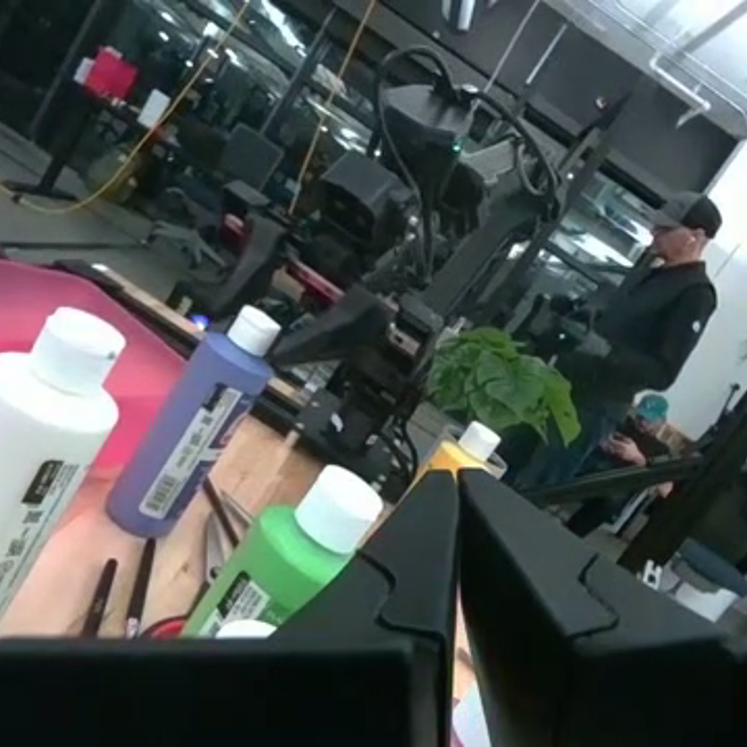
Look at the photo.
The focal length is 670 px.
(1) If the gripper was sweeping leftward in the camera view to line up with the green bottle @ <295, 550> and stopped now, which describes its error, stopped short or overshot?
Solution: Stopped short.
(2) Cropping in from just one edge, from which edge, top or bottom, would the white bottle @ <36, 418> survive longer than the green bottle @ <295, 550>?
Solution: Bottom.
(3) Which is horizontally closer to the image's left edge, the white bottle @ <36, 418> or the green bottle @ <295, 550>?
Solution: The white bottle.
